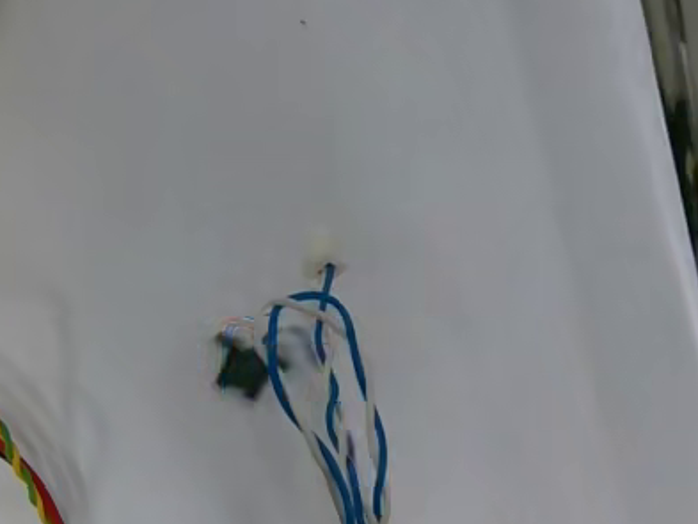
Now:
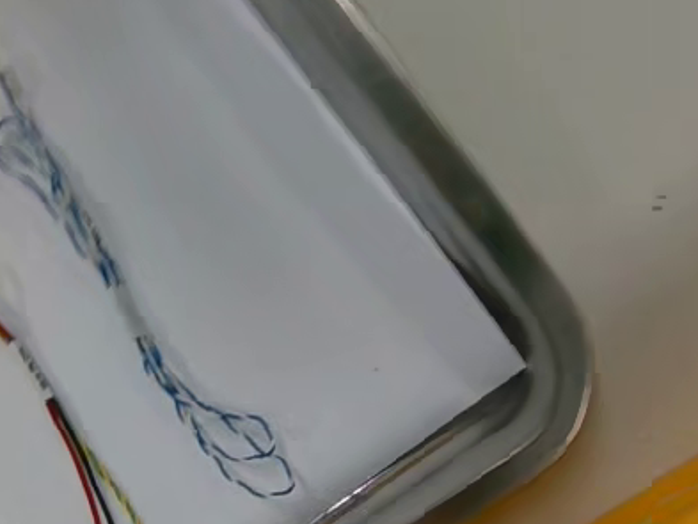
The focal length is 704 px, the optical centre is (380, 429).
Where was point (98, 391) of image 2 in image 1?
out of view
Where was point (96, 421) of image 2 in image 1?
out of view
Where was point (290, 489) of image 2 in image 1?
out of view
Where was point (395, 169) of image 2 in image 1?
out of view
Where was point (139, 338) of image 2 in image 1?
out of view
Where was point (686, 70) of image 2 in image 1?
out of view
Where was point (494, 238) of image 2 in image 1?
out of view
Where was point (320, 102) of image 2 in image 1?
out of view
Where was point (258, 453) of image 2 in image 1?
out of view
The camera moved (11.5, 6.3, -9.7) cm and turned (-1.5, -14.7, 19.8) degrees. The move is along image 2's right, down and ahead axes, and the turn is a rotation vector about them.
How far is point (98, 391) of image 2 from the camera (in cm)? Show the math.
Match in image 1: out of view, so can't triangulate
Depth ≈ 25.5 cm
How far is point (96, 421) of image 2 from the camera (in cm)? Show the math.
Match in image 1: out of view, so can't triangulate
Depth ≈ 25.8 cm
